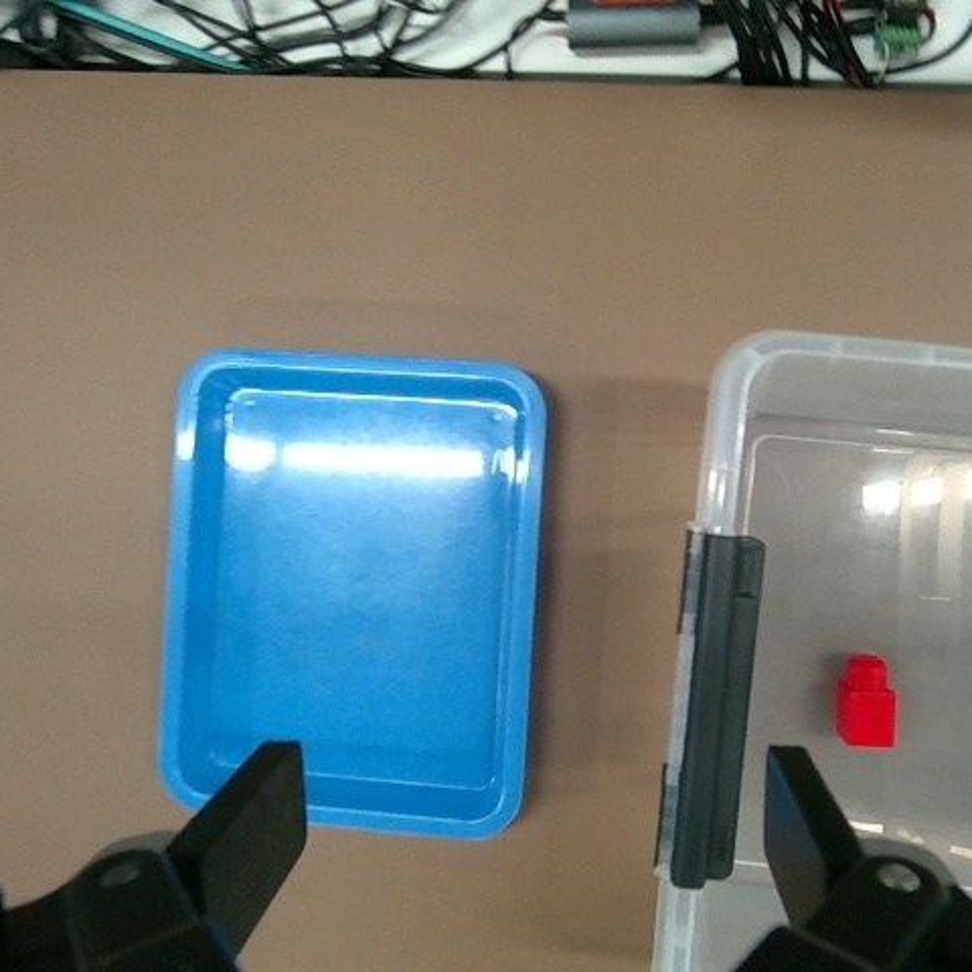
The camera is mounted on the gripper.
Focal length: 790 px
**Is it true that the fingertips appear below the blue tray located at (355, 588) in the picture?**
Yes.

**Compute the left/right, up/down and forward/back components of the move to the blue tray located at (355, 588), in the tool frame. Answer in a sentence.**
It's 15.7 cm to the left, 4.2 cm down and 40.8 cm forward in the gripper's frame.

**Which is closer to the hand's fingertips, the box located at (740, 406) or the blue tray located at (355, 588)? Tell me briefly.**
It's the box that's closer.

